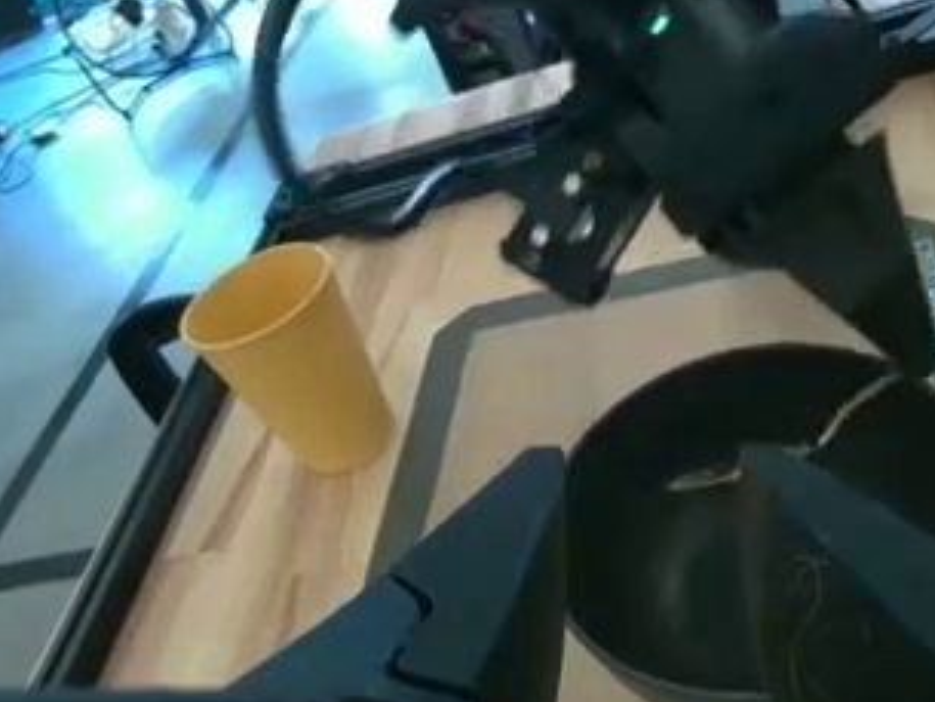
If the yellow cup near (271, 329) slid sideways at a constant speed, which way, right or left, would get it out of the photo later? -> right
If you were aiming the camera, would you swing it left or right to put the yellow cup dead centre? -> left
